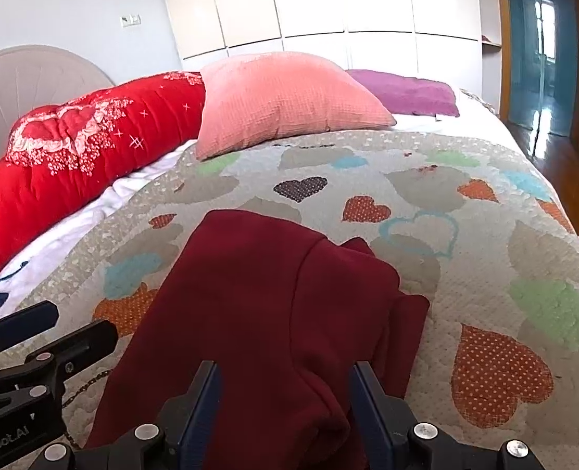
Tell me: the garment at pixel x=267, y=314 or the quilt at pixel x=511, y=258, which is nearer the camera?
garment
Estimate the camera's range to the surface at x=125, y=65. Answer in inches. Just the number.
66.4
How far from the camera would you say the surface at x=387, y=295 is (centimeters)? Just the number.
21.7
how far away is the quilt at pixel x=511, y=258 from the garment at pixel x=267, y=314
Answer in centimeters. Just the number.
27.4
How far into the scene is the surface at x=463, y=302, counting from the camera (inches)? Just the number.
10.2
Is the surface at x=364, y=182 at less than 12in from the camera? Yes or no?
No.
